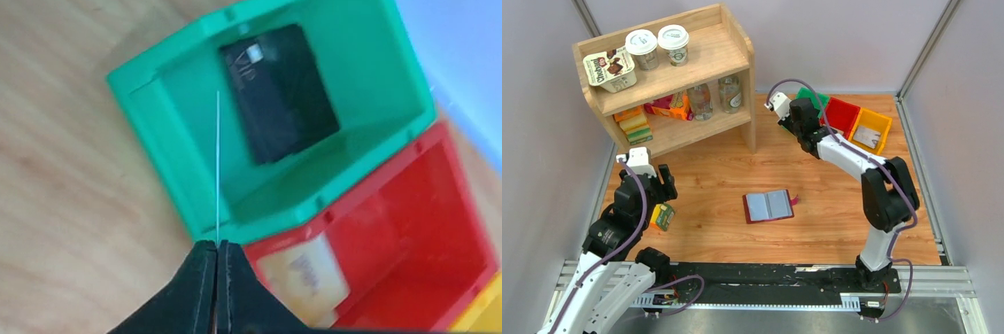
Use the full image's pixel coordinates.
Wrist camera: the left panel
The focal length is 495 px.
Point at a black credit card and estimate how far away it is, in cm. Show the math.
Location: (277, 92)
Endpoints: (259, 35), (299, 152)
Apparent size = sqrt((299 - 259)**2 + (152 - 35)**2) = 124 px
True size ~ 8.9 cm
Depth = focal length * true size / apparent size = 495 * 8.9 / 124 = 35.5 cm
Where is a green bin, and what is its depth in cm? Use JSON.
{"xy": [376, 51], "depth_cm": 33.1}
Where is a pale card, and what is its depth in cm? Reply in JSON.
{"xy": [310, 271], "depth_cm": 36.1}
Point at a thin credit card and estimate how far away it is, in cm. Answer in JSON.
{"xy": [217, 153], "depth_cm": 33.3}
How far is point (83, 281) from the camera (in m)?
0.288
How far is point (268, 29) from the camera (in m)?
0.357
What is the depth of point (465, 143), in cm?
48.7
